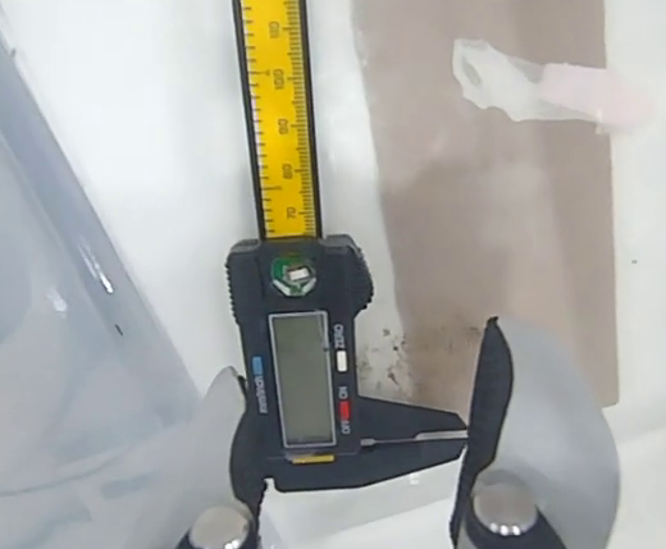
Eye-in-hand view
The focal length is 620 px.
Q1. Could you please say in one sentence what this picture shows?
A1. It shows a gripper's two fingers around the lower end of a black and yellow digital caliper, beside a brownish-pink strip on a white surface.

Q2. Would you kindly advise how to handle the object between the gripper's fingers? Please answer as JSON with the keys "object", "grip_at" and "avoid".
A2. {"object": "digital caliper", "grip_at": "the sides of the black plastic body, using gentle force", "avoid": ["pressing on the display", "pressing the buttons", "squeezing the pointed jaws"]}

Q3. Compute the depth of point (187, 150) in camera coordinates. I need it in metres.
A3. Around 0.159 m.

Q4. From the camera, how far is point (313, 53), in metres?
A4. Around 0.153 m.

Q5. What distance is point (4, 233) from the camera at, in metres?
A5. Around 0.148 m.

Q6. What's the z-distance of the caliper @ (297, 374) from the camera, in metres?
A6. Around 0.155 m.

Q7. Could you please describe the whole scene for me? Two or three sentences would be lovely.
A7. A black digital caliper with a yellow scale lies on a white surface, with its lower end between the two fingers of a gripper. To its right is a brownish-pink strip with dark smudges near its lower end and a pale white and pink piece lying across its upper part. On the left is something translucent and bluish grey that looks like plastic.

